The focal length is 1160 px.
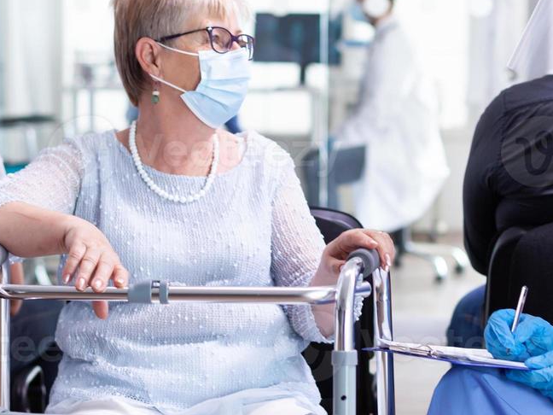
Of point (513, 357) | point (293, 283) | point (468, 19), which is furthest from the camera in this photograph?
point (468, 19)

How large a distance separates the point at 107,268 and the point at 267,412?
1.06 ft

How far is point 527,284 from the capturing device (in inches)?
75.8

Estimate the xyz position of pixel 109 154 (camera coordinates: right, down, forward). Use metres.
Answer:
(-0.26, -0.08, 1.86)

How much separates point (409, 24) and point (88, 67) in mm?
1282

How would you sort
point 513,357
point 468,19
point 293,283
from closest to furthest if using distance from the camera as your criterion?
point 513,357 → point 293,283 → point 468,19

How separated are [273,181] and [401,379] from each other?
2263mm

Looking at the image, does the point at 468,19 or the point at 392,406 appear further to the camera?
the point at 468,19

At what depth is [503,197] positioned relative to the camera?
2180 mm

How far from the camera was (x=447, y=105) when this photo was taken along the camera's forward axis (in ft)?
15.0

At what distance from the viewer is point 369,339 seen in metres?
1.99

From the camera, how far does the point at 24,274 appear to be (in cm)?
437

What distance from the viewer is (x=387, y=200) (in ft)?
15.4

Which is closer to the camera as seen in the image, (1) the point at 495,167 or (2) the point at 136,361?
(2) the point at 136,361

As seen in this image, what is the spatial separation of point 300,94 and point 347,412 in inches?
124

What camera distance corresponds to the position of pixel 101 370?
1.75 metres

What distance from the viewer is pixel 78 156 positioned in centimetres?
186

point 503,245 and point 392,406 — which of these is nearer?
point 392,406

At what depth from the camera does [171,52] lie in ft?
6.05

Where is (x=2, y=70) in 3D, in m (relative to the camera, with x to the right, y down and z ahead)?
(-1.08, -0.54, 4.67)

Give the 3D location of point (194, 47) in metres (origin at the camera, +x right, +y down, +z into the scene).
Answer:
(-0.13, -0.25, 1.84)

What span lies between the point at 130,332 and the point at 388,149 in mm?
2983

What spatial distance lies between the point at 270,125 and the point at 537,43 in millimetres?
2730
